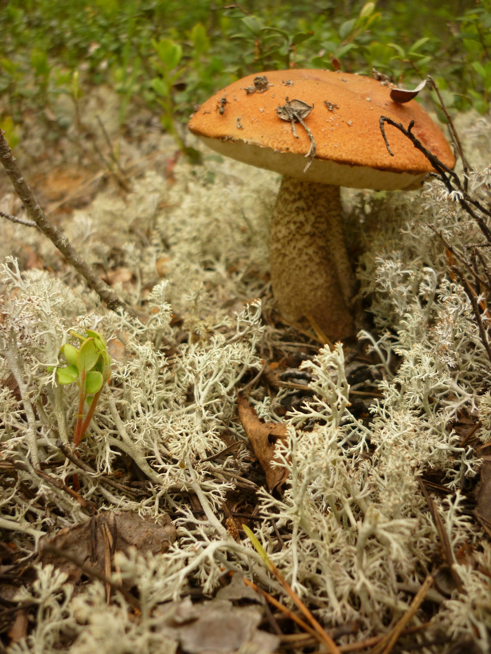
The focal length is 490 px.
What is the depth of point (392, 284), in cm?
21.1
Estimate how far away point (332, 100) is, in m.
0.19
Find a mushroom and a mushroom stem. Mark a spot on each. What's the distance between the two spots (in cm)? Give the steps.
Mushroom: pixel (320, 181), depth ≈ 20.3 cm
Mushroom stem: pixel (311, 258), depth ≈ 23.8 cm
Difference across the image ≈ 2.7 cm
Depth difference = 23.8 − 20.3 = 3.5 cm
Distance = √(difference across the image² + depth difference²) = √(2.7² + 3.5²) = 4.4 cm
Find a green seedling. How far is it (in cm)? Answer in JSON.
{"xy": [85, 375], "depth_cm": 15.5}
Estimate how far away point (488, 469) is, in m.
0.16
